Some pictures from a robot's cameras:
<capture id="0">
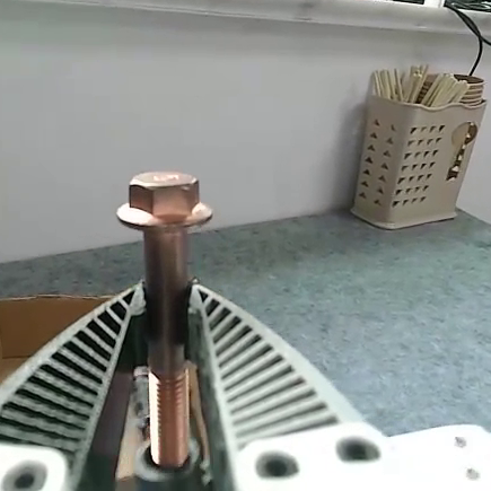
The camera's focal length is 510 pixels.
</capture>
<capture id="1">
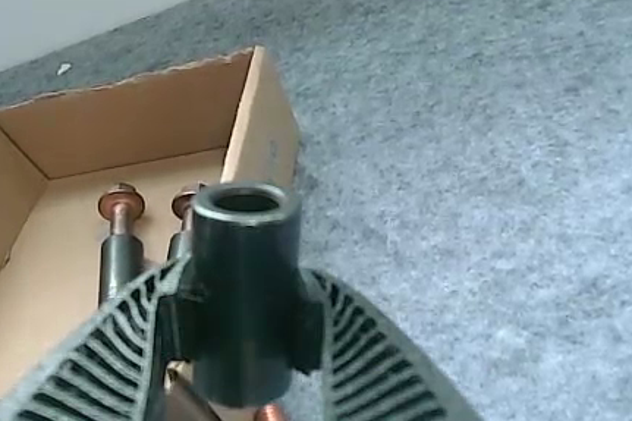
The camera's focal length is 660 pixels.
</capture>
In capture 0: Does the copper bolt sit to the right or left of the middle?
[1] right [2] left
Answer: 2
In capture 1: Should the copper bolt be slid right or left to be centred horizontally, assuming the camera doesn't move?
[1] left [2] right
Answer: 2
